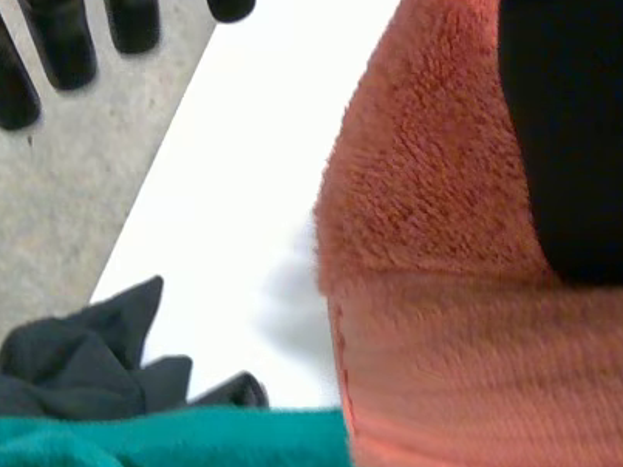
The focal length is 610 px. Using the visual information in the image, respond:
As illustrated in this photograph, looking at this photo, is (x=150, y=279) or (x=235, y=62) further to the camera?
(x=235, y=62)

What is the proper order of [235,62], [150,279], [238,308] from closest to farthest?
[238,308] < [150,279] < [235,62]

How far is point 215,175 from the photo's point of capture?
15.10 inches

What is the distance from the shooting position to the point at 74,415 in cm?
26.1

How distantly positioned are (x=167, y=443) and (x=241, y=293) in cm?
10.1

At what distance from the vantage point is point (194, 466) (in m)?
0.179

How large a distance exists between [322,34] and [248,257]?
13.8cm

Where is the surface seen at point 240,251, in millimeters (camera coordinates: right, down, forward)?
(-36, 9, 306)

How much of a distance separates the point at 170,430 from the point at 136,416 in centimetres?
6.6

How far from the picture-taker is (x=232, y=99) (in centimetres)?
42.3

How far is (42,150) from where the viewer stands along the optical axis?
47.8cm

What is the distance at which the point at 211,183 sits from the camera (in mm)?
384

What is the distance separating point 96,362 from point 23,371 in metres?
0.057

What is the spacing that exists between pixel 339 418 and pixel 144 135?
407mm

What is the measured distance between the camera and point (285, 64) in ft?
1.211

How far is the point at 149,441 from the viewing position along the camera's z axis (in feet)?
0.644

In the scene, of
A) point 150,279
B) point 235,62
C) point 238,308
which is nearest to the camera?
point 238,308

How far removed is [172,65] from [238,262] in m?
0.296

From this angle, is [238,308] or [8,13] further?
[8,13]

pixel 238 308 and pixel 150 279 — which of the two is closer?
pixel 238 308

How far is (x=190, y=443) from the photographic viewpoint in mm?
189

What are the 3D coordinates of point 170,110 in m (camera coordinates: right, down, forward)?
(-0.126, -0.109, 0.534)

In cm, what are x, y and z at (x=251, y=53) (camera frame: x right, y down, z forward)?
(-4.4, -12.9, 43.5)
